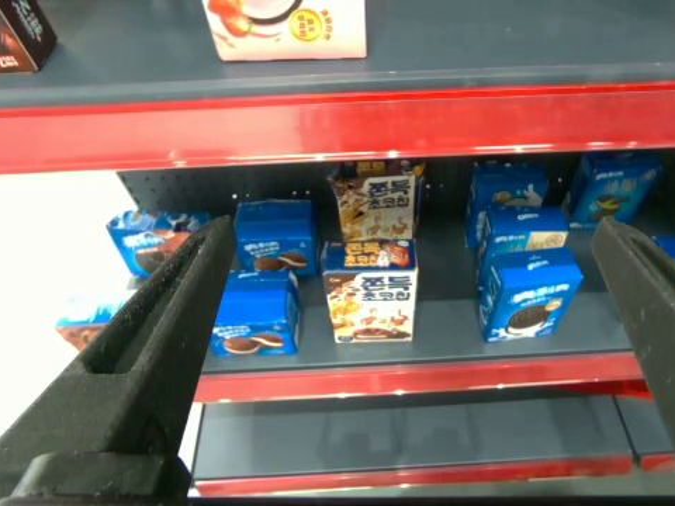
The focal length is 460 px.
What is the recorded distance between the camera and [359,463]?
851 millimetres

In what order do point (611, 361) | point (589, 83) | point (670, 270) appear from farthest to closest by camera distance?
1. point (611, 361)
2. point (589, 83)
3. point (670, 270)

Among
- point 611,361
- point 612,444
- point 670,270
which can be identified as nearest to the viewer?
point 670,270

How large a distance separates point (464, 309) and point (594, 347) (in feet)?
0.565

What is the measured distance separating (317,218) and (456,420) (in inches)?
19.41

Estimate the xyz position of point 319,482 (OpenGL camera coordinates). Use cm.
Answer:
(-3.1, -42.5, -84.9)

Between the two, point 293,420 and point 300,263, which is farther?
point 293,420

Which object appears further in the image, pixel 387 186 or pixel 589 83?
pixel 387 186

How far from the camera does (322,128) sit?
0.284m

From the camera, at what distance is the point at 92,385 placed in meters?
0.078

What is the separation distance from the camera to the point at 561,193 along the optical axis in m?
0.713

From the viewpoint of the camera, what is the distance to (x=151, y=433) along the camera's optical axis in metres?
0.081

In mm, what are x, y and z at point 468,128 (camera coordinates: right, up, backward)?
(82, 77, -280)

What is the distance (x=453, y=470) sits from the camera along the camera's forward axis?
839mm

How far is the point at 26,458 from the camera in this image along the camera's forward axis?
0.223ft

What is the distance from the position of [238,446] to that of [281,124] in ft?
2.483

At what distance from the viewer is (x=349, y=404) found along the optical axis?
0.914 meters

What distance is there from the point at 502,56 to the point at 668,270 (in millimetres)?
227

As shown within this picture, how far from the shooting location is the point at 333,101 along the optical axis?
0.897 feet

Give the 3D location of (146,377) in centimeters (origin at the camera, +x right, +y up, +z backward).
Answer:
(-3.2, -2.1, -8.1)

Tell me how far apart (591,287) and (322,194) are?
1.398 ft

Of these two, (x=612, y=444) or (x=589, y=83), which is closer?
(x=589, y=83)

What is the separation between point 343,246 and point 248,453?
0.553m
